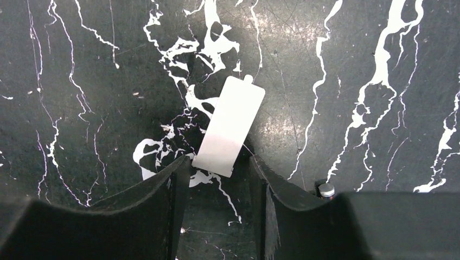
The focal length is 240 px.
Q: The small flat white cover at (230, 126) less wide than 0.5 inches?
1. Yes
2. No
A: 2
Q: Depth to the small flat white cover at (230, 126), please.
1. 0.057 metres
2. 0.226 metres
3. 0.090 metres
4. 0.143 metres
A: 4
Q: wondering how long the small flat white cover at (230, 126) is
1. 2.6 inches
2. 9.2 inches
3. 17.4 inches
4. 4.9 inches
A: 1
